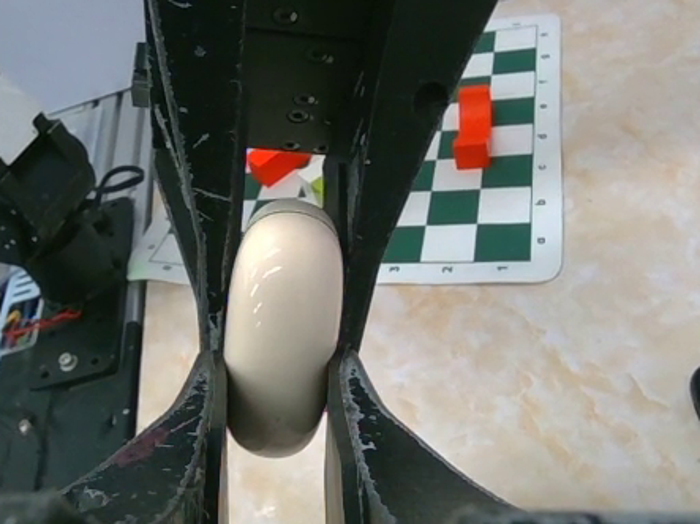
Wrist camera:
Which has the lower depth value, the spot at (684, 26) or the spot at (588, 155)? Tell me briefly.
The spot at (588, 155), by the look of it.

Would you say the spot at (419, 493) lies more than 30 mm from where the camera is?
yep

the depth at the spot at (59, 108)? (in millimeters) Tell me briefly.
I'd say 772 mm.

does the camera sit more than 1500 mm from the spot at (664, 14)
nope

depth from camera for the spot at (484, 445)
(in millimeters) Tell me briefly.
386 mm or so.

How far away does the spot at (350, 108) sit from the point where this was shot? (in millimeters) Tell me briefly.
Roughly 175 mm.

